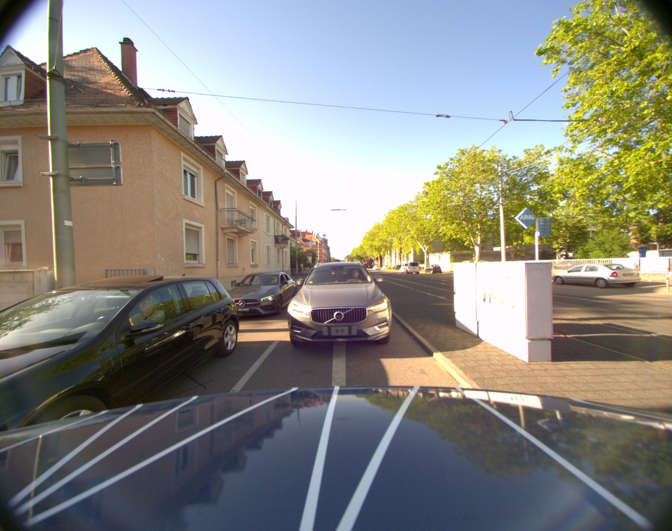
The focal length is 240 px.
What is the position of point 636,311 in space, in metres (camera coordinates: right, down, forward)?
(8.73, 1.25, 6.89)

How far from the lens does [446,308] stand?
26.6 feet

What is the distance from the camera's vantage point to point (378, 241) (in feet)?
234

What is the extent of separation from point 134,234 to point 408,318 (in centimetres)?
1063

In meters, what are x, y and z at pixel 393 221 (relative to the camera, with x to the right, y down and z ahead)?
(11.88, -9.81, 50.07)

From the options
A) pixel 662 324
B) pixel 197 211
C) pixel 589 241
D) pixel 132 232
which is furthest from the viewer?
pixel 589 241

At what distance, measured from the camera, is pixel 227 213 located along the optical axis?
1580 centimetres

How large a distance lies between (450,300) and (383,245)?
6196 cm

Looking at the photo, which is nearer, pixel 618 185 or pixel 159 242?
pixel 159 242

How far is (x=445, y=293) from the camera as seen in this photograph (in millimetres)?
11753

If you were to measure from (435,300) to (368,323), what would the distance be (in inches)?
281

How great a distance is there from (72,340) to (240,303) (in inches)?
153

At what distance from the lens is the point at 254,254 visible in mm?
20849

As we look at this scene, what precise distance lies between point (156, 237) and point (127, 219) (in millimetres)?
1204

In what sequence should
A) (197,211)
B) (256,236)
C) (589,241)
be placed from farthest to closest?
(589,241)
(256,236)
(197,211)

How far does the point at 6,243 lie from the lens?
9.45 m

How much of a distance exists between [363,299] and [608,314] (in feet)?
24.5

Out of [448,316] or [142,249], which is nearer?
[448,316]

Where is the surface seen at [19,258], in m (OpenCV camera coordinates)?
(-13.11, -0.38, 9.74)

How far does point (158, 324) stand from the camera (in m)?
3.08

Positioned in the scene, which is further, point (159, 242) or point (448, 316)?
point (159, 242)

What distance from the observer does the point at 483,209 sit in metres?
29.0

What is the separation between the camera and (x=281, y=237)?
95.9ft
